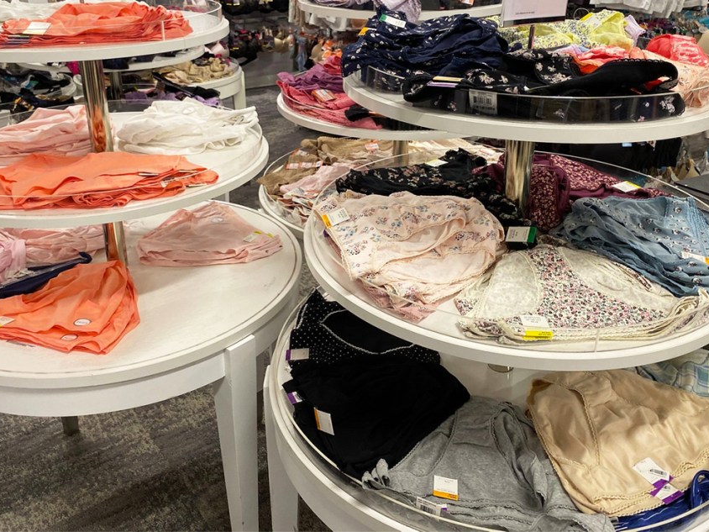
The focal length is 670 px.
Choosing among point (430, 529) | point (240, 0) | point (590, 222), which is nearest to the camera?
point (430, 529)

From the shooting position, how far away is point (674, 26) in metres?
4.38

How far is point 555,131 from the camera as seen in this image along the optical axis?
111cm

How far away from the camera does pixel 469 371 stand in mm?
1650

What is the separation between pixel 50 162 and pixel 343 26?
11.0 ft

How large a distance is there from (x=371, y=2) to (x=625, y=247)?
5.96 feet

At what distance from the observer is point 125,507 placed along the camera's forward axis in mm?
2001

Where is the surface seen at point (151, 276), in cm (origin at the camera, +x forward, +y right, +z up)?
(189, -58, -3)

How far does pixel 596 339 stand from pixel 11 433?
2.03 metres

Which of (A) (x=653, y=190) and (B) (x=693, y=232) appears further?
(A) (x=653, y=190)

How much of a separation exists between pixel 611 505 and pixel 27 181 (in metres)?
1.40

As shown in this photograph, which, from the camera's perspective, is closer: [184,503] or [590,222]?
[590,222]

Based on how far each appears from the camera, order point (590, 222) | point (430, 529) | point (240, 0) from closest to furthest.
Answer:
1. point (430, 529)
2. point (590, 222)
3. point (240, 0)

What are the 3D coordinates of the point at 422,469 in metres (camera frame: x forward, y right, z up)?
(1.26, 0.13, -0.38)

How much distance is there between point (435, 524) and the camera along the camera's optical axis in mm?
1162

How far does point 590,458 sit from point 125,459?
60.8 inches

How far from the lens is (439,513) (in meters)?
1.15

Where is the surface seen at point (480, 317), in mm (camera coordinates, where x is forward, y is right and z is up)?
(1187, 223, -91)

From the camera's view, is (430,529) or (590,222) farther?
(590,222)

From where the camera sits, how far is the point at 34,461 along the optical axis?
2160 mm

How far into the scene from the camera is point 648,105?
1.12 m

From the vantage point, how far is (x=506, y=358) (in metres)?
1.11

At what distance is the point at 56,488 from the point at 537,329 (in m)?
1.66
